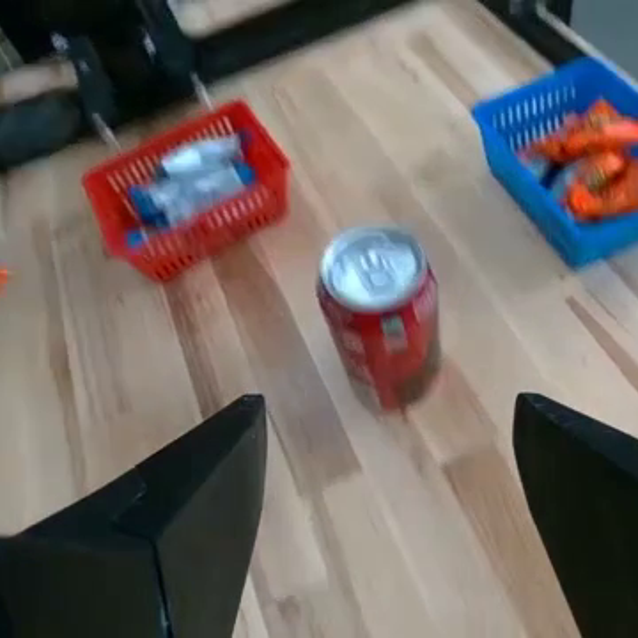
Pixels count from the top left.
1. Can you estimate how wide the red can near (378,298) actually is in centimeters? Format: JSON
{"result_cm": 6.0}
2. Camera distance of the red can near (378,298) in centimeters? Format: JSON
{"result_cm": 28.8}
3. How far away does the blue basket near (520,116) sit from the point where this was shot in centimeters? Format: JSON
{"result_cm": 46.3}
